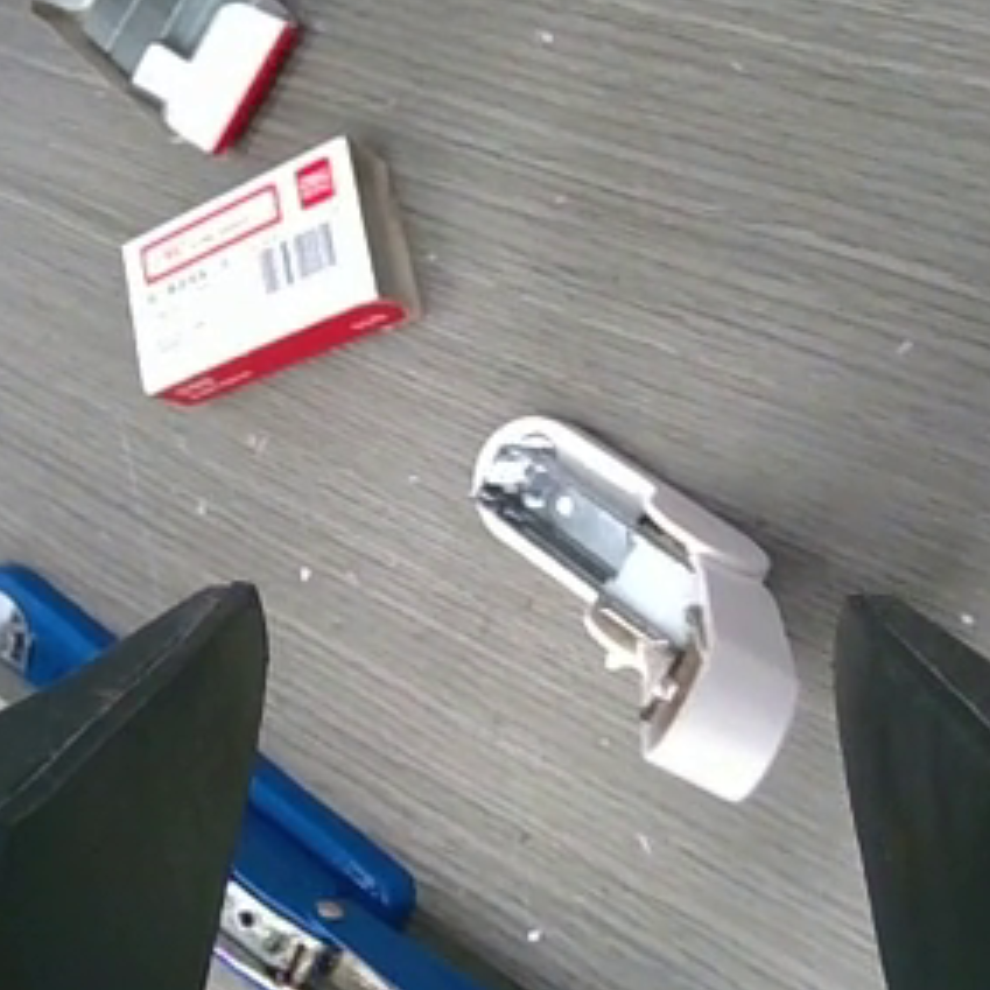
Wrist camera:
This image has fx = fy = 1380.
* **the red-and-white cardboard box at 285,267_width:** 4.1 cm
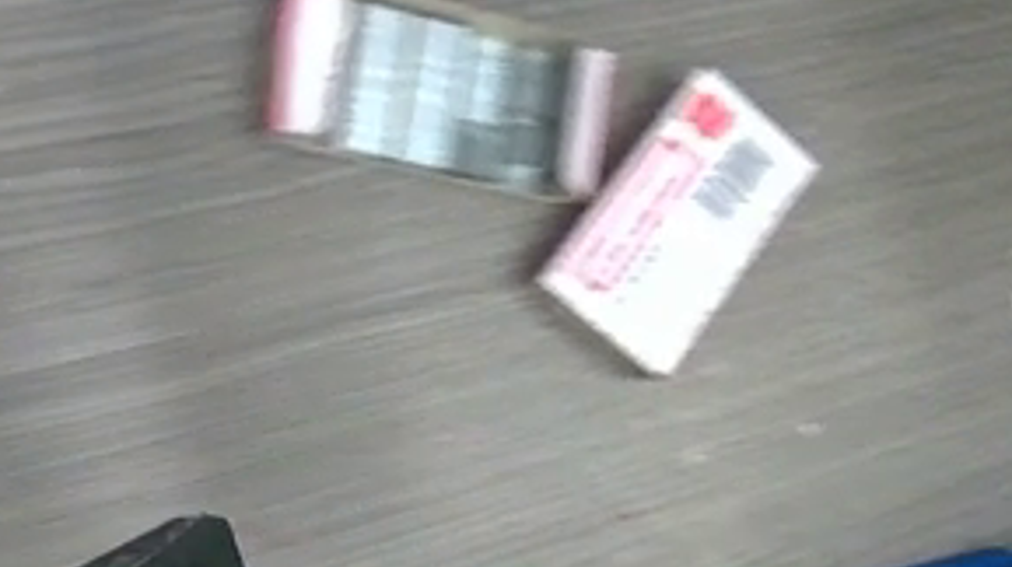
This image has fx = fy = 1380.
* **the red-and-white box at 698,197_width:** 3.9 cm
